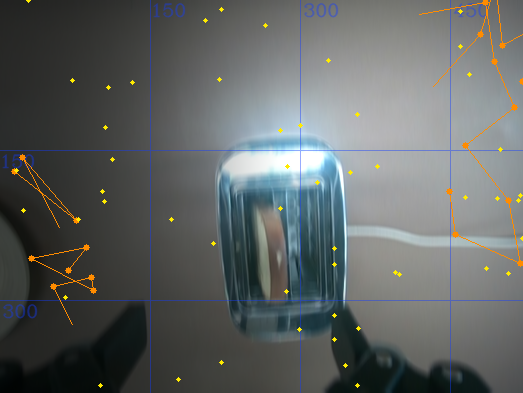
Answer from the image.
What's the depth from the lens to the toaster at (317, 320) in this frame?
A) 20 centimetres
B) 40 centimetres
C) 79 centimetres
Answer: B) 40 centimetres
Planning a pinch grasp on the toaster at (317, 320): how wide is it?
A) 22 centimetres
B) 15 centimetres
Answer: B) 15 centimetres
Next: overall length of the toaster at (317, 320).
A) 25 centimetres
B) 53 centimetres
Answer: A) 25 centimetres
